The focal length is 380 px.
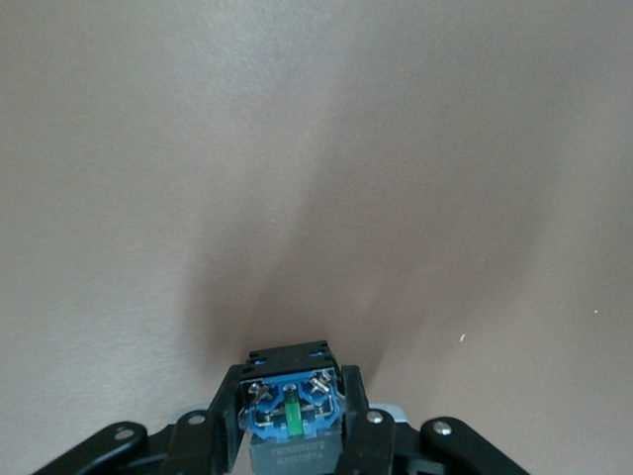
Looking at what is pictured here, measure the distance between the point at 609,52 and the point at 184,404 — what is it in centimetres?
23.6

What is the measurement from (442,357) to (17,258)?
6.93 inches

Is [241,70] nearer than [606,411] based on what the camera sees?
Yes

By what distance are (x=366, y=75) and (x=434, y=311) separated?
0.103 metres

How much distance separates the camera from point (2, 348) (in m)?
0.145

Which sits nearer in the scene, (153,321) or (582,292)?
(153,321)

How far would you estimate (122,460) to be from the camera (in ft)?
0.330

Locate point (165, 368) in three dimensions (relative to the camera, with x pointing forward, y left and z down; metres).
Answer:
(0.153, 0.062, 0.051)

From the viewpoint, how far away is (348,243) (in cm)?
15.9

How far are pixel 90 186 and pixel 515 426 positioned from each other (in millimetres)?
209

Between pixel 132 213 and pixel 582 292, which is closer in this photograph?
pixel 132 213

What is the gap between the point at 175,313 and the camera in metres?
0.152

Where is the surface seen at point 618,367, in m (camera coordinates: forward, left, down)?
(0.179, -0.140, 0.059)

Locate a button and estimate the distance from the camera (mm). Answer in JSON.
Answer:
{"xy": [290, 411], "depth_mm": 127}

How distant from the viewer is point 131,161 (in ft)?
0.481

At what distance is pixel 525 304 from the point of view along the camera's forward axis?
171 millimetres

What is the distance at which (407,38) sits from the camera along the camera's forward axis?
156mm

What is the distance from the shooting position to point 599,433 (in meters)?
0.180
